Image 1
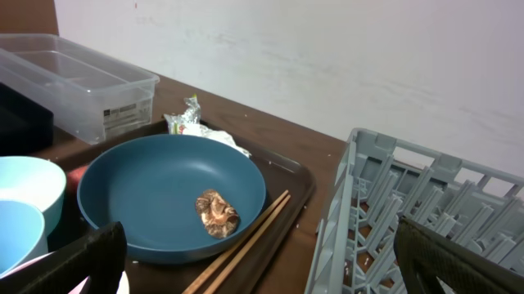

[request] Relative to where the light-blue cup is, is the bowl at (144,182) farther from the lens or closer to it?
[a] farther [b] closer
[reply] a
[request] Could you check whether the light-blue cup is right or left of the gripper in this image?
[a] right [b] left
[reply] b
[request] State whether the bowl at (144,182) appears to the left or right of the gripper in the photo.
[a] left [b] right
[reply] a
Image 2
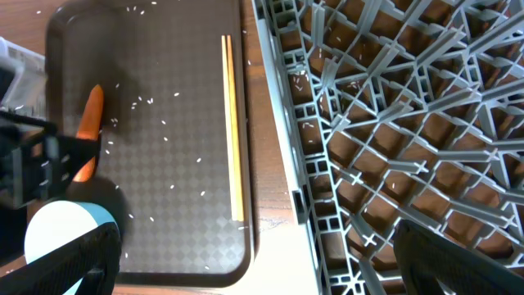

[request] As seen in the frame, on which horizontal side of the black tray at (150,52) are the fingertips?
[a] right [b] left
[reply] a
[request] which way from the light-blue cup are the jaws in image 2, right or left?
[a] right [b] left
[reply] a
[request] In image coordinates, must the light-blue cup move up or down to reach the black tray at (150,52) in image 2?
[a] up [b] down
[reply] a
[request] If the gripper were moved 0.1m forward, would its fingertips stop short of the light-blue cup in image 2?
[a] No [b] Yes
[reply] b
